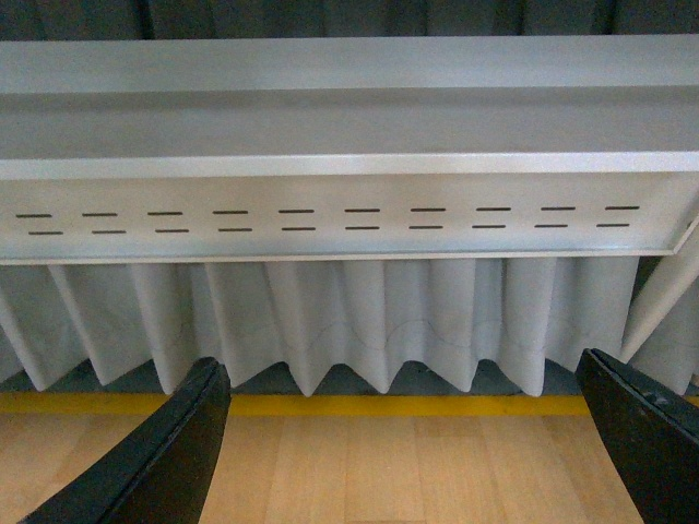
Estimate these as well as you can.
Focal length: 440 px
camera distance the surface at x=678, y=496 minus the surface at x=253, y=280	-678 mm
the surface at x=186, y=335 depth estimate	783 mm
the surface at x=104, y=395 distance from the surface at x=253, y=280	412 mm
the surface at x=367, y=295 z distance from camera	698 mm
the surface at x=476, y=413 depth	801 mm
